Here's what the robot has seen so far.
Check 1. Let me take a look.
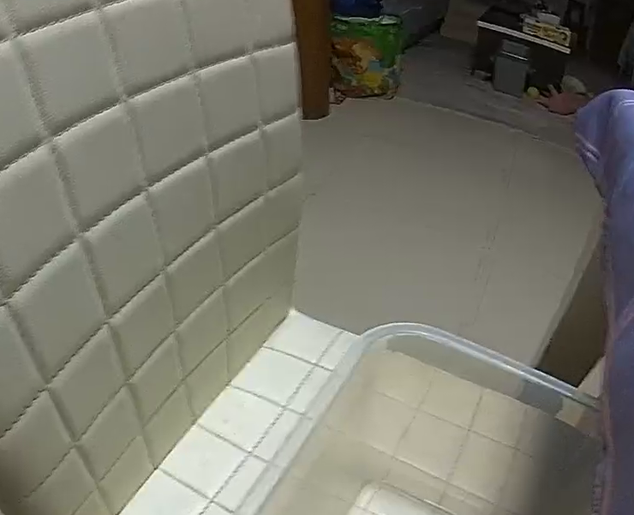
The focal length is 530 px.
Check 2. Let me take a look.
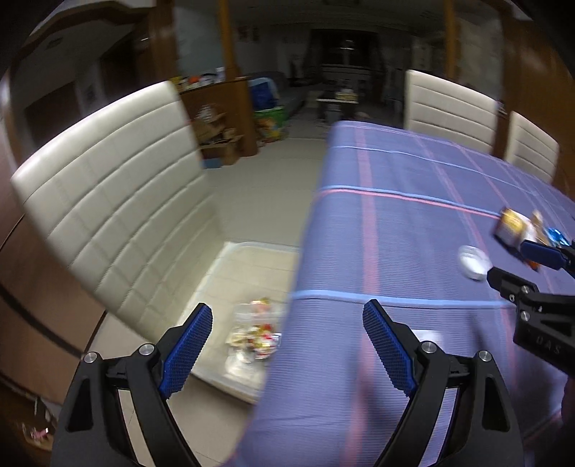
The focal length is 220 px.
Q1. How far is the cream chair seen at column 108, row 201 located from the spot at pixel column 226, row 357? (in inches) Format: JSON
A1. {"estimate_in": 15.4}

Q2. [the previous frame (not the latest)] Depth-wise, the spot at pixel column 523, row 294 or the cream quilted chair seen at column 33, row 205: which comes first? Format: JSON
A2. {"estimate": "cream quilted chair seen at column 33, row 205"}

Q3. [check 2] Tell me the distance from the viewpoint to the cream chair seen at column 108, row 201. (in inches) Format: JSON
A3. {"estimate_in": 11.0}

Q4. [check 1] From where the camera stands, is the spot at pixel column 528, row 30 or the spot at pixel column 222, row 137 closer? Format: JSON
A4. {"estimate": "spot at pixel column 222, row 137"}

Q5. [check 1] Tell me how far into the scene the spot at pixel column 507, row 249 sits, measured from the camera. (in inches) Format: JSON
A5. {"estimate_in": 64.1}

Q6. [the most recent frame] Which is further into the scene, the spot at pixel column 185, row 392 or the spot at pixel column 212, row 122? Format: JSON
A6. {"estimate": "spot at pixel column 212, row 122"}

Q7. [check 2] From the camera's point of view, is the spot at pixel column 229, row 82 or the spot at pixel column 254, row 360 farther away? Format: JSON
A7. {"estimate": "spot at pixel column 229, row 82"}

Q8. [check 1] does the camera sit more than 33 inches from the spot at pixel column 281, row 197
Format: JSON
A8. {"estimate": false}

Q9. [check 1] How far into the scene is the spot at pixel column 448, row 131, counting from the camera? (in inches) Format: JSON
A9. {"estimate_in": 93.5}

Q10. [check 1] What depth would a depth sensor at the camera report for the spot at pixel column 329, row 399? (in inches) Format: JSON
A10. {"estimate_in": 12.4}

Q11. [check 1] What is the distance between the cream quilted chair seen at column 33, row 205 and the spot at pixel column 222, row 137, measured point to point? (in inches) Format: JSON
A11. {"estimate_in": 6.6}

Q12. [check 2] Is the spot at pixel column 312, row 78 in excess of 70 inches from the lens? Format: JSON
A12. {"estimate": true}

